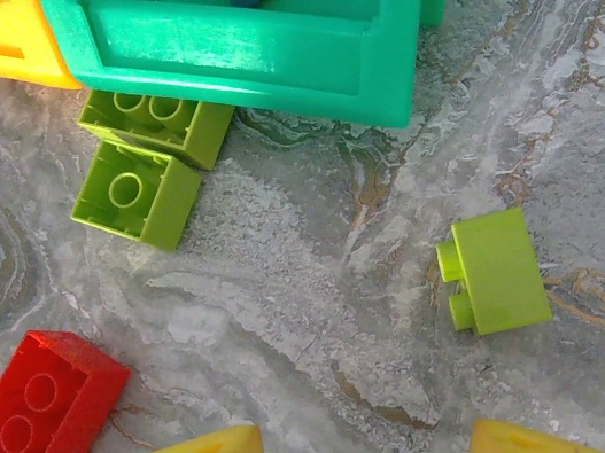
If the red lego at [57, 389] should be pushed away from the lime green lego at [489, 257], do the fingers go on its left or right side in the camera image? right
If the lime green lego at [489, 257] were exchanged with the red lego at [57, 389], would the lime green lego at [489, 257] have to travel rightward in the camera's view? no
